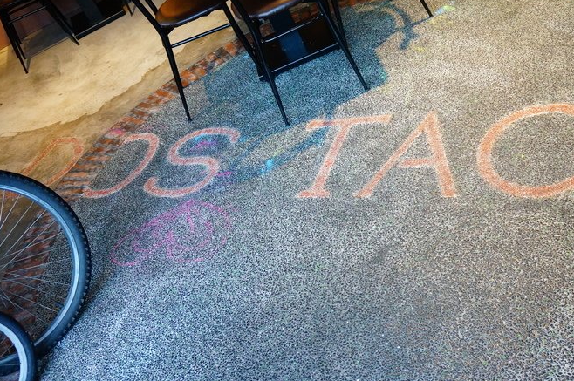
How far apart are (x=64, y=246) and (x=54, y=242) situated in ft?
0.25

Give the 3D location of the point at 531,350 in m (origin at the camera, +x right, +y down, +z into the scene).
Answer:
(0.75, 0.49, 1.55)

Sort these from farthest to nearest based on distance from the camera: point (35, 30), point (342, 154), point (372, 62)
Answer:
point (35, 30)
point (372, 62)
point (342, 154)

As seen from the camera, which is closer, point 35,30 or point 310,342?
point 310,342

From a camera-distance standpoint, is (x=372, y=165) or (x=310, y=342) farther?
(x=372, y=165)

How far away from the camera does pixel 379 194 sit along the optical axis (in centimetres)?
220

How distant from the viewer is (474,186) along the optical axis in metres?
2.05

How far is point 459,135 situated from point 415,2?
1351mm

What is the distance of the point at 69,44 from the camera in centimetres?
512

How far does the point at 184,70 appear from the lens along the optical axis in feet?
12.2

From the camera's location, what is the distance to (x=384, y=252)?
199 centimetres

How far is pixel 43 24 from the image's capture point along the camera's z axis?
19.0ft

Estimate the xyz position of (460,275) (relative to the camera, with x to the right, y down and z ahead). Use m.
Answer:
(0.62, 0.30, 1.81)

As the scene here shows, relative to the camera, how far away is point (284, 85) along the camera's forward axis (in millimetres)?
3124

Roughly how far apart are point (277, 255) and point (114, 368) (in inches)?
30.1

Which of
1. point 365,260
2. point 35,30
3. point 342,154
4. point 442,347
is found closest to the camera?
point 442,347

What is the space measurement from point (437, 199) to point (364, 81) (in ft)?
3.19

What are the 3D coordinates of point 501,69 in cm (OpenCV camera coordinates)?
(107, -61, 247)

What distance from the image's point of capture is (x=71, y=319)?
7.50 feet

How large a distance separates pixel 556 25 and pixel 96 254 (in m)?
2.63

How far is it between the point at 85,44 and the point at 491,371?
4674 millimetres

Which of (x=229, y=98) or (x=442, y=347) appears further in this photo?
(x=229, y=98)

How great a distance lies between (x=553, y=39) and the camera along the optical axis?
250 centimetres
